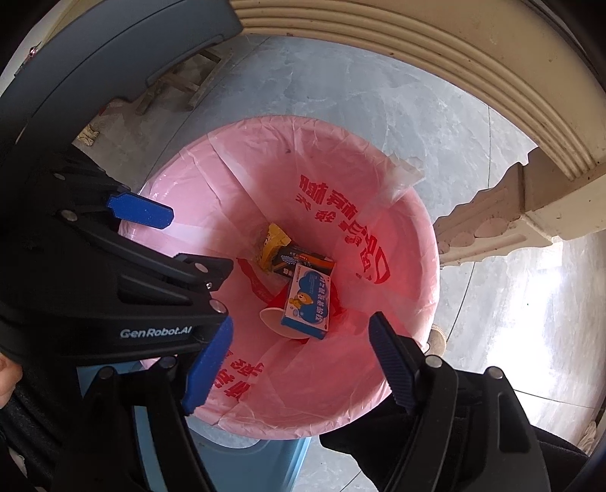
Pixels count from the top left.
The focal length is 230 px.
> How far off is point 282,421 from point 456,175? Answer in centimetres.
56.7 centimetres
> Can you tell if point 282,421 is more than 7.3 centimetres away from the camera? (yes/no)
Yes
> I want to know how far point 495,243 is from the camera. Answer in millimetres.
203 millimetres
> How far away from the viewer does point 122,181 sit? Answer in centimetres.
50.0 centimetres
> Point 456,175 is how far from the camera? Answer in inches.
16.9 inches
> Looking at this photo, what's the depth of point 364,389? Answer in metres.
0.141 metres
